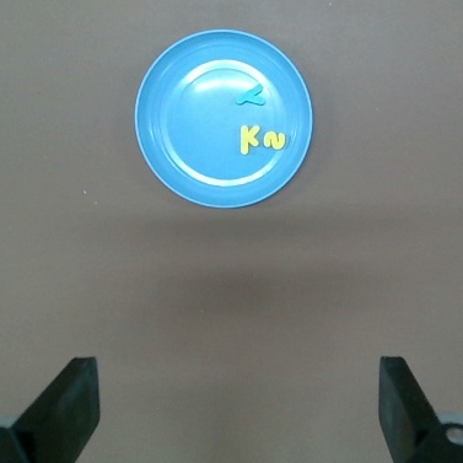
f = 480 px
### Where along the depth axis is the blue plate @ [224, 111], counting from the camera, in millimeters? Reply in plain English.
The estimated depth of the blue plate @ [224, 111] from the camera is 546 mm.

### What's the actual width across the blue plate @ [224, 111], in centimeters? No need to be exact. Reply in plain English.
The blue plate @ [224, 111] is approximately 20 cm in width.

